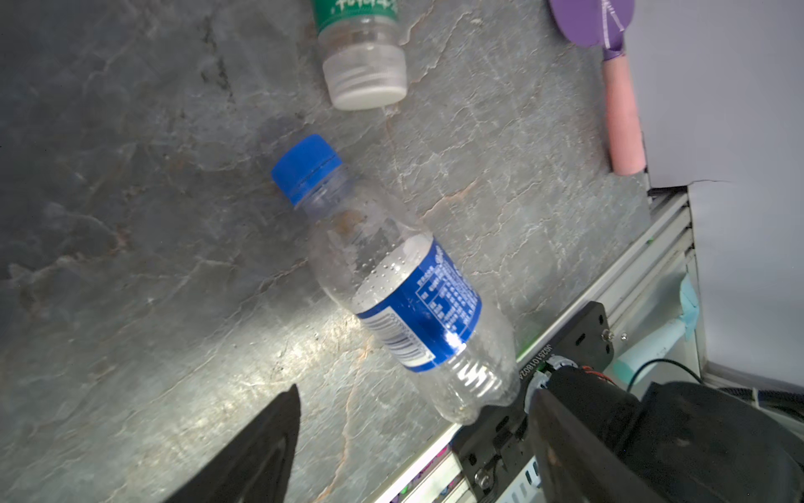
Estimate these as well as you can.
how about the blue bottle at (x=404, y=300), up or down from the tool axis in the gripper cam?
(1) up (2) down
1
Depth to the blue bottle at (x=404, y=300), please.
(1) 4.7 in (2) 7.4 in
1
